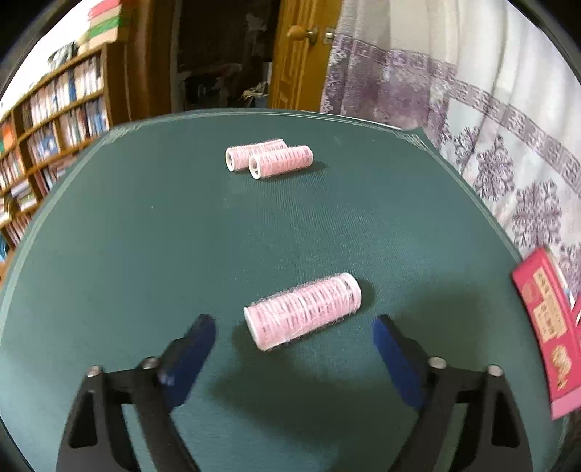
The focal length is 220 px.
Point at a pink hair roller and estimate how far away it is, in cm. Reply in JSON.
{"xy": [303, 310], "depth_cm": 12.5}
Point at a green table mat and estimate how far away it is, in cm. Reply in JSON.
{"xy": [145, 254], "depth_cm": 15.6}
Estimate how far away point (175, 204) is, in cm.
19.5
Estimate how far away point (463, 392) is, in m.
0.051
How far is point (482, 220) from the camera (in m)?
0.276
